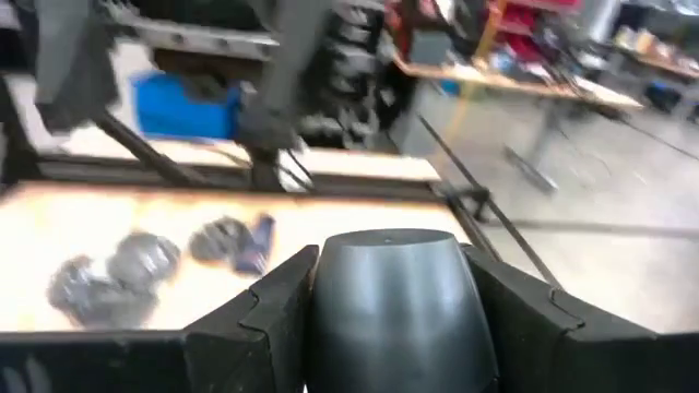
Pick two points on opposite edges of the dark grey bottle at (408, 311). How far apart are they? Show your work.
Actual size ≈ 3.9 cm
Opposite edges: (311, 311), (483, 311)
Apparent size = 483 − 311 = 172 px
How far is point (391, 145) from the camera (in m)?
2.710
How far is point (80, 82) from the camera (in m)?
0.121
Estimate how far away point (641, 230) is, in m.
2.498
